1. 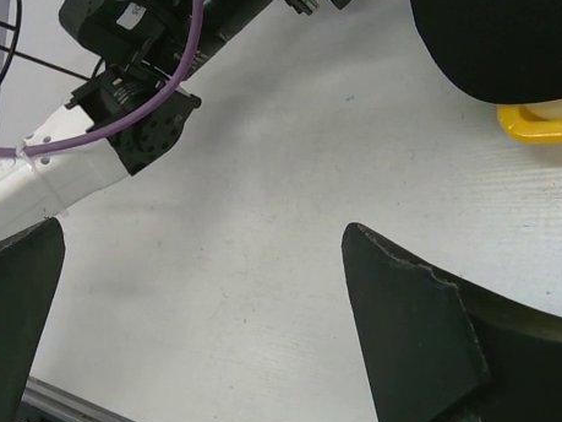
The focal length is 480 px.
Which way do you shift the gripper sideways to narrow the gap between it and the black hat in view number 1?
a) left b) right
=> b
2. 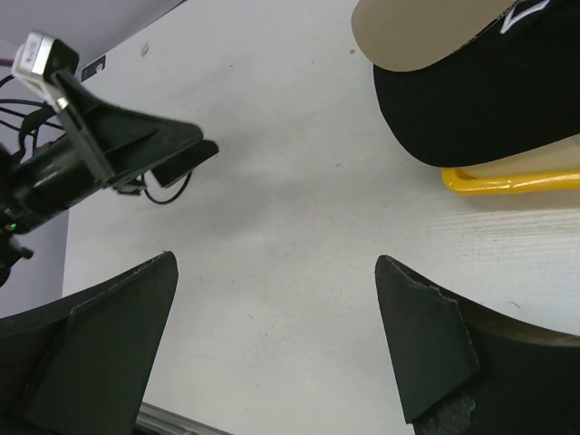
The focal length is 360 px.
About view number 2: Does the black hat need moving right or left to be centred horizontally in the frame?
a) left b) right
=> a
